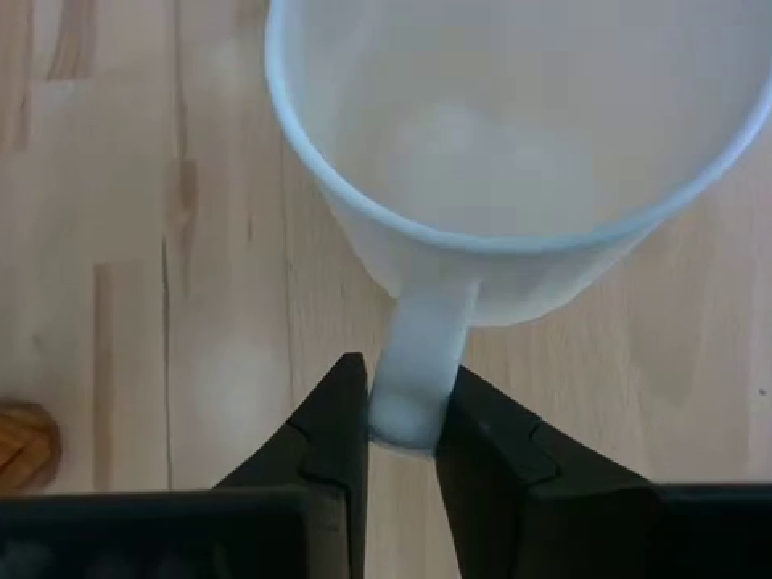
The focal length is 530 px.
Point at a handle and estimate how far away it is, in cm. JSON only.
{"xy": [420, 359], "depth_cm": 9.0}
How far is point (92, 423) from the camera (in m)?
0.314
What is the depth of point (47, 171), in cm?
34.1
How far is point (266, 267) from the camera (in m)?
0.332
